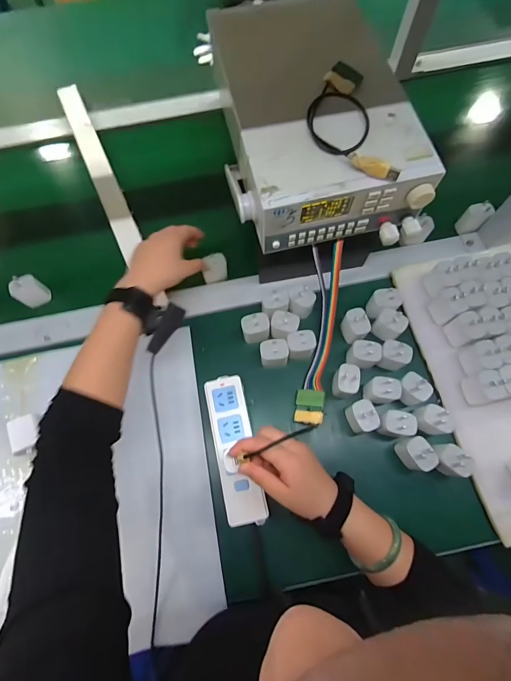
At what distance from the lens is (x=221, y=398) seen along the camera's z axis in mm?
483

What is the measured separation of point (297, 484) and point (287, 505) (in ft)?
0.083

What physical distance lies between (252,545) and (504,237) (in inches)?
24.43

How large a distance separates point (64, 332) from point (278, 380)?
35.6 centimetres

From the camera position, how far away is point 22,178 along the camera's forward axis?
2.571ft

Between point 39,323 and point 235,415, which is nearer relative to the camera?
point 235,415

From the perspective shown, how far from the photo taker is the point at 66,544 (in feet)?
0.988

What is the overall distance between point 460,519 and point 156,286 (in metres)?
0.502

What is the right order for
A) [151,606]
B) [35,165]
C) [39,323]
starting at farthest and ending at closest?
1. [35,165]
2. [39,323]
3. [151,606]

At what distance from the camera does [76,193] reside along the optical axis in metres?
0.900

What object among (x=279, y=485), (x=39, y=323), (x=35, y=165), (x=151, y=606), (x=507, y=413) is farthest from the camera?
(x=35, y=165)

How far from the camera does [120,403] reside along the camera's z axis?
0.387m

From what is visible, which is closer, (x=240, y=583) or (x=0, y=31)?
(x=240, y=583)

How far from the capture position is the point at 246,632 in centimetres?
42.8

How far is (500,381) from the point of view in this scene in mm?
447

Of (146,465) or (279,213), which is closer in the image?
(279,213)

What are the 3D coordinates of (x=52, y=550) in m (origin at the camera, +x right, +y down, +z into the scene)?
(-0.175, 0.181, 0.292)

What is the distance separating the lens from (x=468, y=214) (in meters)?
0.572

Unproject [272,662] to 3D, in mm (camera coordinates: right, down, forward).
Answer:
(21, 391, 411)

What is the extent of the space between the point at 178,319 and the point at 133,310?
0.211 feet

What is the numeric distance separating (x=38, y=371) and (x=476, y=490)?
2.157ft

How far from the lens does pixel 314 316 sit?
0.540m

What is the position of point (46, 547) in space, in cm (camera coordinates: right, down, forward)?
(-17.9, 17.8, 29.2)
